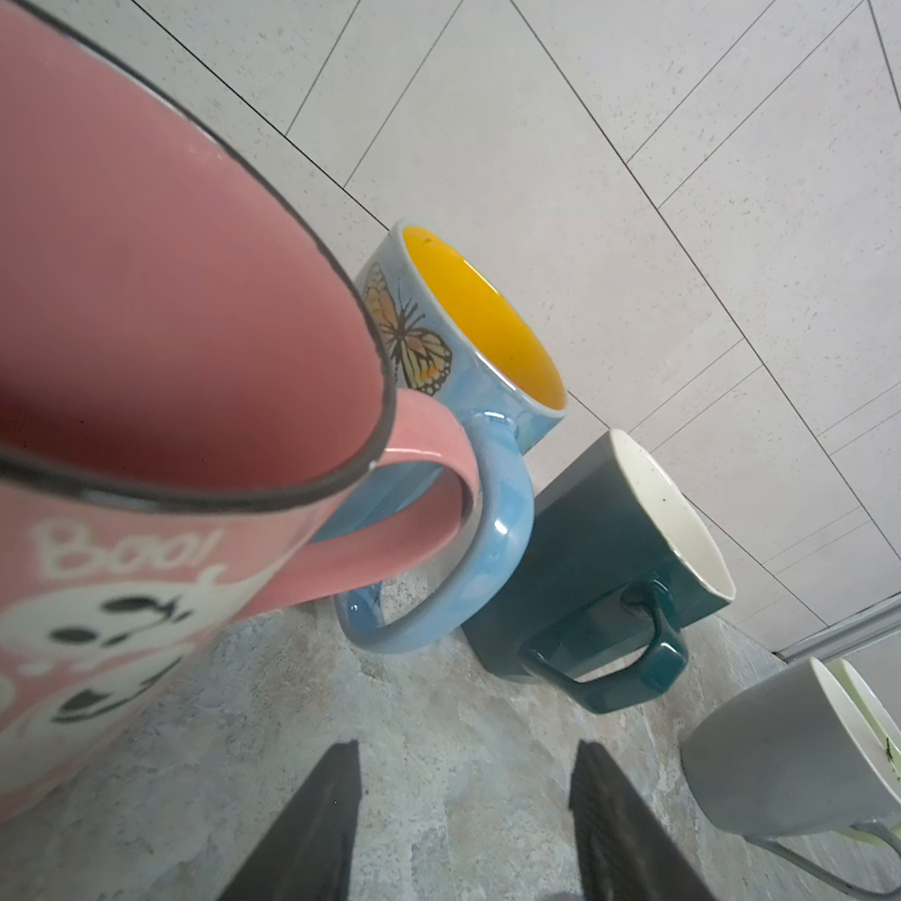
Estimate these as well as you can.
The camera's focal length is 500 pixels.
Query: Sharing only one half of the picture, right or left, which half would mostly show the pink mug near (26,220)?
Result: left
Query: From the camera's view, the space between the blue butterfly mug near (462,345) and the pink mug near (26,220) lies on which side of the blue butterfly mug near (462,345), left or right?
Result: left
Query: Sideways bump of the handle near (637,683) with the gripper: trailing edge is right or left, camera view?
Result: left
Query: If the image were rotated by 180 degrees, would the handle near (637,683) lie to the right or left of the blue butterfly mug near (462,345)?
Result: left
